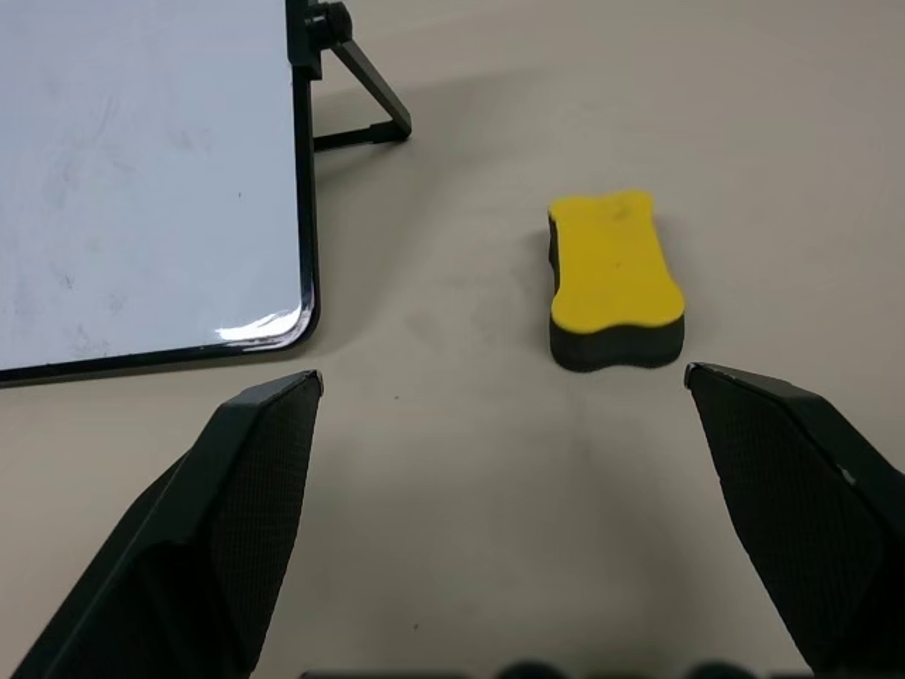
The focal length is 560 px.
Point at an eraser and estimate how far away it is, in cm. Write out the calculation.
Position in the image: (615, 280)
Edges: (554, 285), (673, 277)
Size in the image = sqrt((673 - 554)^2 + (285 - 277)^2) = 119 px
Real size: about 3.3 cm
Distance = focal length * real size / size in the image = 560 * 3.3 / 119 = 15.5 cm
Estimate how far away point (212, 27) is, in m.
0.198
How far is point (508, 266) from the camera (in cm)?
19.7
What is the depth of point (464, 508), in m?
0.143
